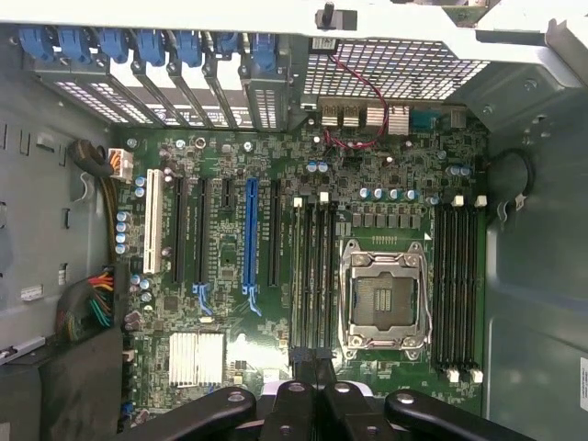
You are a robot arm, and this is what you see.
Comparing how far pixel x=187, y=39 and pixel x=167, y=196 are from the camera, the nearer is pixel x=187, y=39.
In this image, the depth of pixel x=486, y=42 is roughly 18.8 cm.
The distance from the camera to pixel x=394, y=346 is 30.9 cm.
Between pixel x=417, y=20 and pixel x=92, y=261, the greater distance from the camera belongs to pixel x=92, y=261.
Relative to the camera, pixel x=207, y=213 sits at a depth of 31.0 cm.
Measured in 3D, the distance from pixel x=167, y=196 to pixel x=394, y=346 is 23.4 cm.
